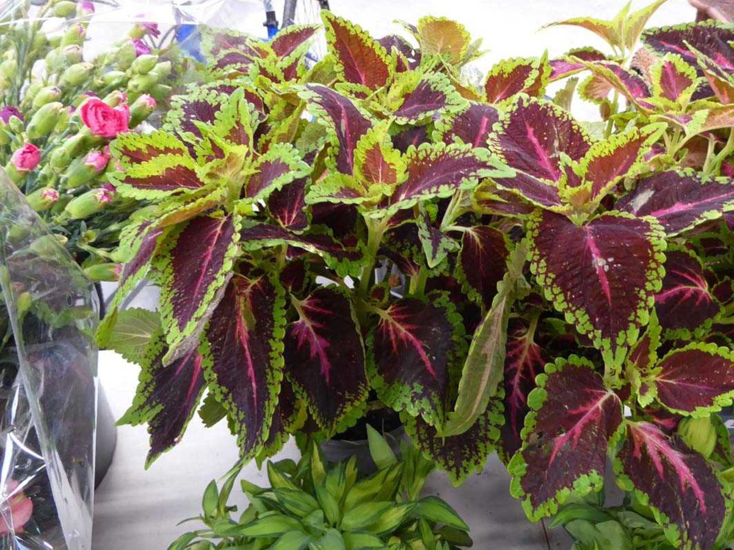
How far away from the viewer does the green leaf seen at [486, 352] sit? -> 48.8 cm
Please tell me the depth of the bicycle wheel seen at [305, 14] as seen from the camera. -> 159.1 cm
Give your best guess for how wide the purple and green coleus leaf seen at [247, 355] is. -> 4.5 cm
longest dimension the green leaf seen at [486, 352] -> 11.4 cm
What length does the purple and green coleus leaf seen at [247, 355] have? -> 10.0 cm
